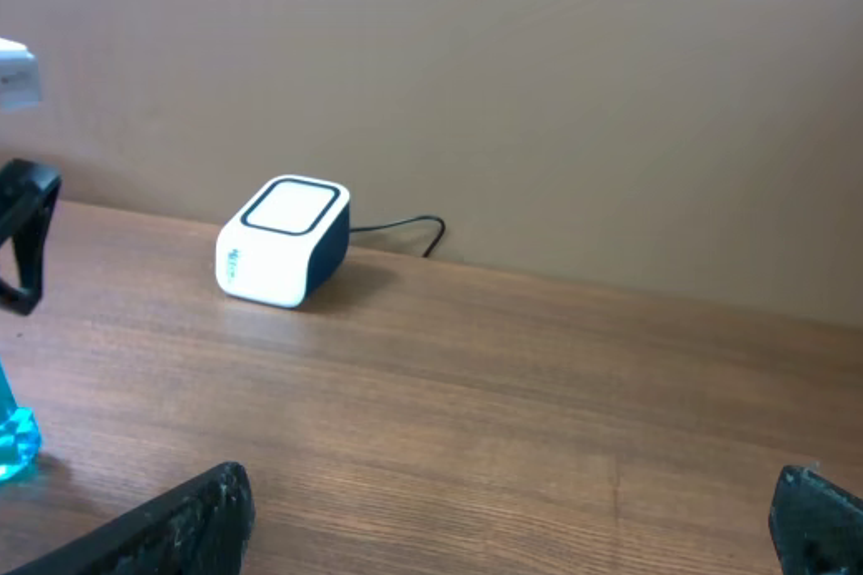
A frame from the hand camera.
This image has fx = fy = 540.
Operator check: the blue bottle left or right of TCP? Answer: left
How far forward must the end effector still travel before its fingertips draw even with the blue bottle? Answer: 15.4 cm
